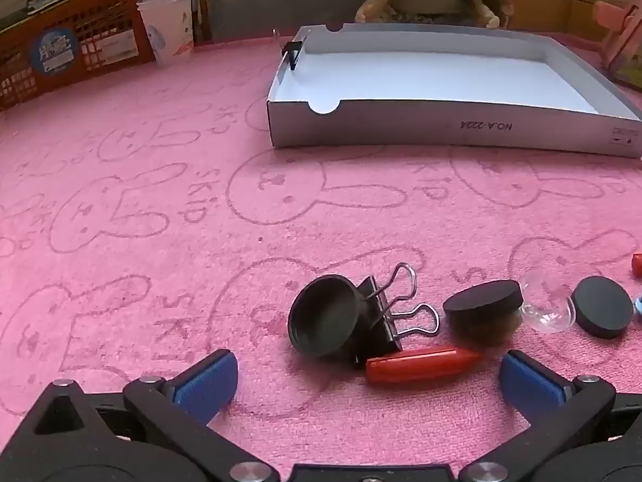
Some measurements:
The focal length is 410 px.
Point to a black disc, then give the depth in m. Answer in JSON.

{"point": [482, 302], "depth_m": 0.156}

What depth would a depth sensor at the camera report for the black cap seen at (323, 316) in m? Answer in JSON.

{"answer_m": 0.160}

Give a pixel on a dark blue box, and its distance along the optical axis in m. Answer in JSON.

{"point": null, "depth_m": null}

